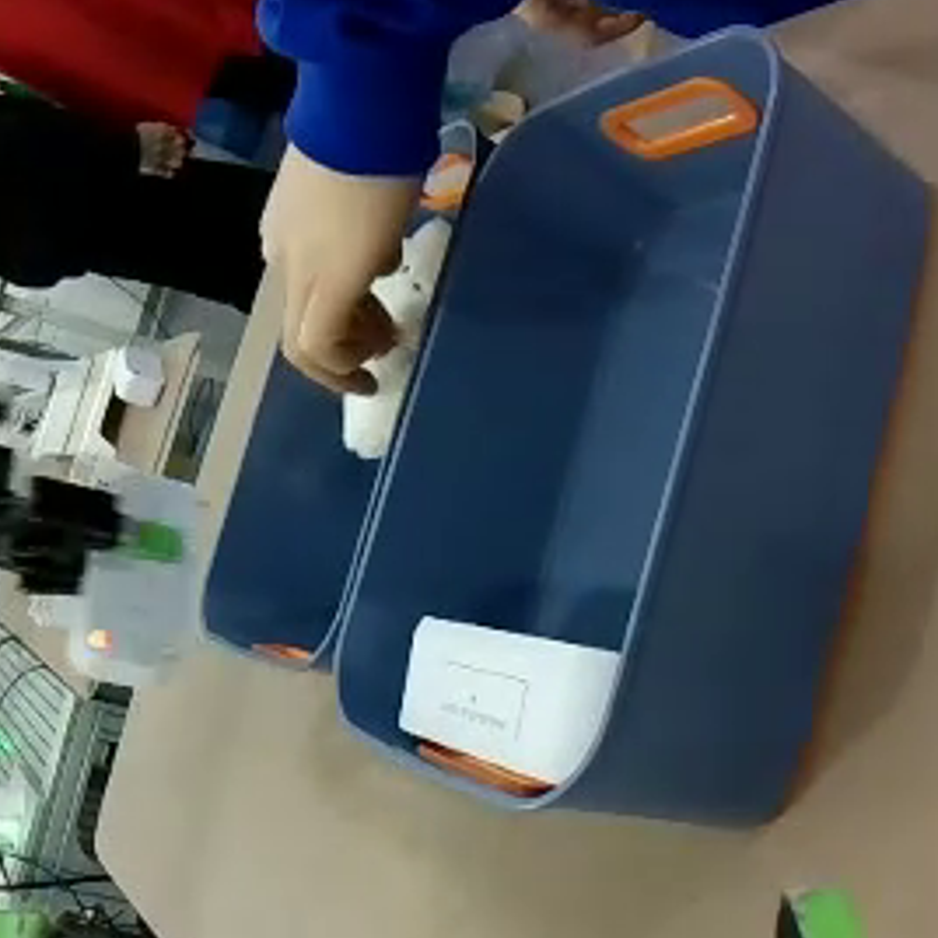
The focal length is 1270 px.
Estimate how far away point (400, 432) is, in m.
0.544
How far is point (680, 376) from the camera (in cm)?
52.7
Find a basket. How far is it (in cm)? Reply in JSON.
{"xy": [733, 404], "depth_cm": 37.4}
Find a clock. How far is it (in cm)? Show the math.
Location: (509, 691)
Edges: (493, 768), (520, 634)
Span in pixels = √((520 − 493)² + (768 − 634)²) = 137 px
Physical span ≈ 4.8 cm
Distance from the camera = focal length × physical span ÷ span in pixels = 1270 × 4.8 ÷ 137 = 44.5 cm
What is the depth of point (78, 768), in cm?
210.9
